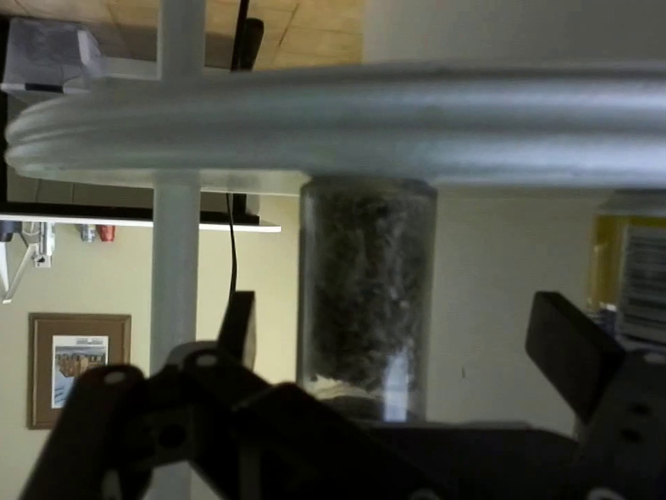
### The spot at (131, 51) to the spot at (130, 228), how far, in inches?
31.0 inches

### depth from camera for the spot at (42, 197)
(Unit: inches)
87.0 inches

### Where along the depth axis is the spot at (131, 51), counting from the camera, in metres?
2.192 metres

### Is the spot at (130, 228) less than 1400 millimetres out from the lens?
No

